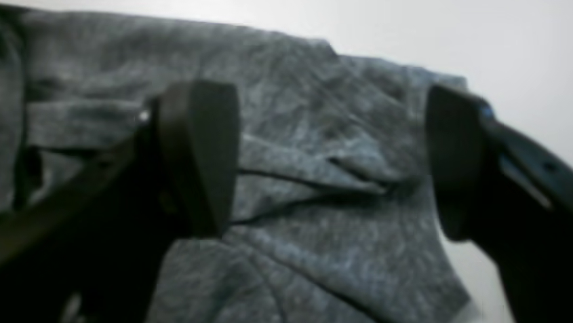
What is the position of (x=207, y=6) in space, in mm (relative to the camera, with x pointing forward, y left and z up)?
(221, 46, 92)

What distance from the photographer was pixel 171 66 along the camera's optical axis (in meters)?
0.205

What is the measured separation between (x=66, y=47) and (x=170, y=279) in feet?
0.467

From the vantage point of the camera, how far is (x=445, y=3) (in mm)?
199

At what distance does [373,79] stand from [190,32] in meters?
0.101

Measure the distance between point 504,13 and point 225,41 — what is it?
0.512 ft

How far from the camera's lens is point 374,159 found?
0.167 meters

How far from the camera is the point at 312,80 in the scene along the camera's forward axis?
0.178 metres

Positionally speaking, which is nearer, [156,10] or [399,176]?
[399,176]

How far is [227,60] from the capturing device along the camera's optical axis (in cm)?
19.4

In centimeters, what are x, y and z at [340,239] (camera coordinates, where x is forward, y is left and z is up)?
(17.0, -2.5, -3.5)

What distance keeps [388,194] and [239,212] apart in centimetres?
7.0

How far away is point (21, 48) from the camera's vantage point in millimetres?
219

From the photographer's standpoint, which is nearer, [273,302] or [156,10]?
[273,302]

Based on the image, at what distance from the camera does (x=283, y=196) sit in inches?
6.78

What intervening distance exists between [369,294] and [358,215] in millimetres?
34

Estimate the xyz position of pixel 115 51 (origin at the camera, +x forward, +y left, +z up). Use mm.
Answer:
(210, 92, 60)

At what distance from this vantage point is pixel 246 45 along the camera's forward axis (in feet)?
0.623

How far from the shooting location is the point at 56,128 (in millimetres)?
176

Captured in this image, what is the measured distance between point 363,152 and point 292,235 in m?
0.050
